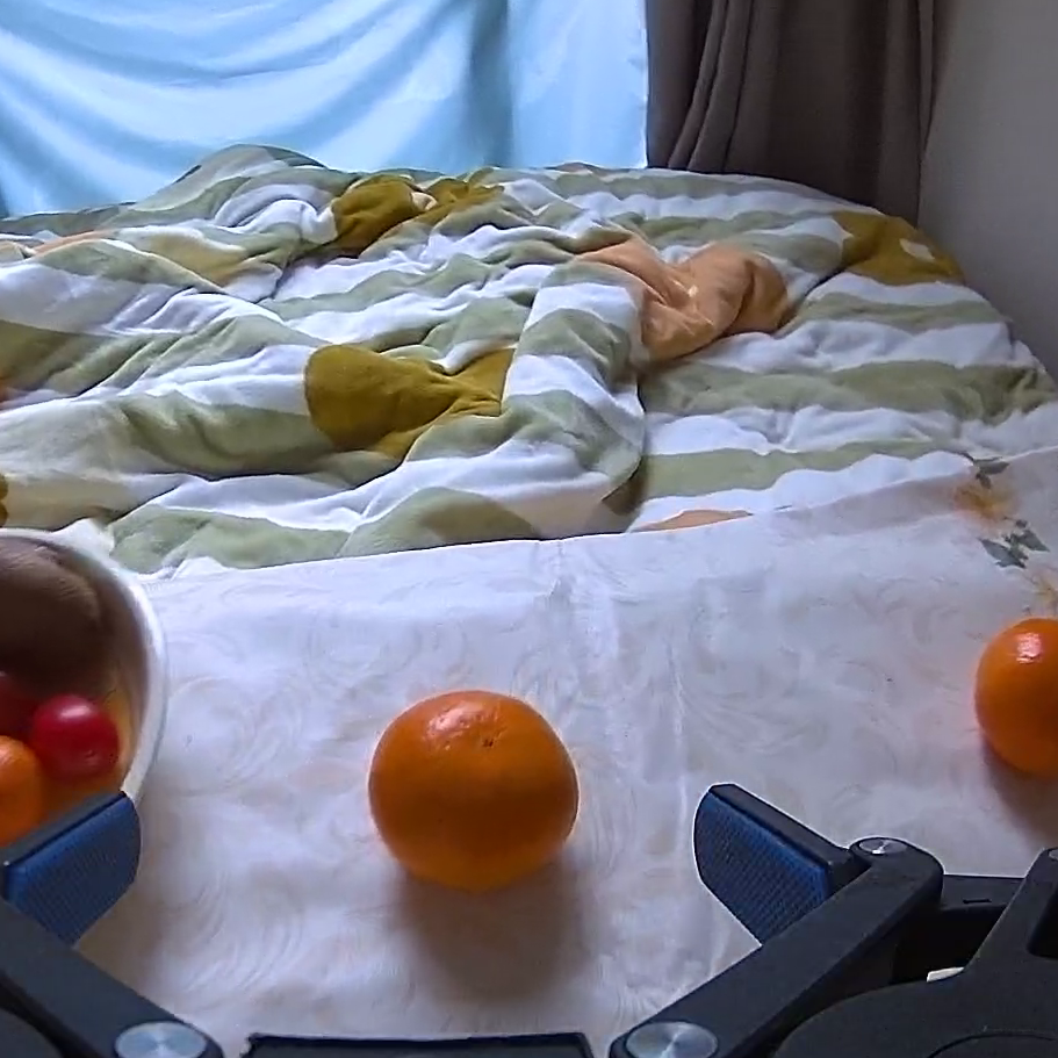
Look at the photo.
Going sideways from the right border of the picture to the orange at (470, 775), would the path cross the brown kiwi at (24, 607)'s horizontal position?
No.
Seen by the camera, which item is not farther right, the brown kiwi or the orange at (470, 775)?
The brown kiwi.
